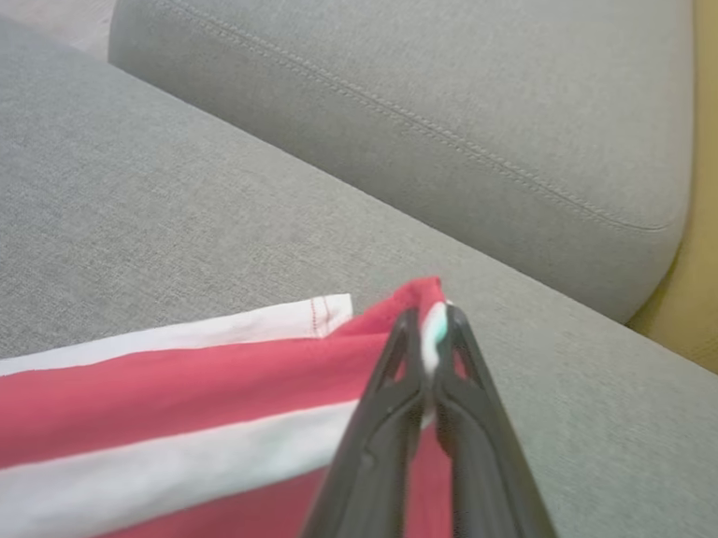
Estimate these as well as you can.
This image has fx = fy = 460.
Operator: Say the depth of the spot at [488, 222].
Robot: 38.8 centimetres
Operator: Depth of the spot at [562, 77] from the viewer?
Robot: 40.0 centimetres
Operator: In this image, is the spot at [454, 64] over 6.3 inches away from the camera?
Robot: Yep
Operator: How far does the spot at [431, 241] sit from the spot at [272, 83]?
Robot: 22.4 centimetres
